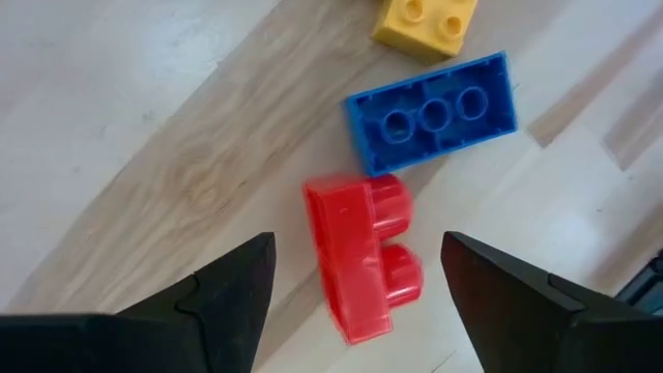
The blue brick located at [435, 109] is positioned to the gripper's right.
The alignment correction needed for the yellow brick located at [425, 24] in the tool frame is 2.4 cm to the right and 7.1 cm up.
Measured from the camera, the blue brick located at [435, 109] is 13.4 cm away.
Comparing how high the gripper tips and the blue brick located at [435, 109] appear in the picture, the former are lower.
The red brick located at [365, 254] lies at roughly 12.6 cm from the camera.
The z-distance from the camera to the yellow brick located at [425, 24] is 12.5 cm.
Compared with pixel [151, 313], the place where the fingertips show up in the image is higher.
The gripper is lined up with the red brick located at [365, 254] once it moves 0.2 cm to the right and 1.1 cm down.
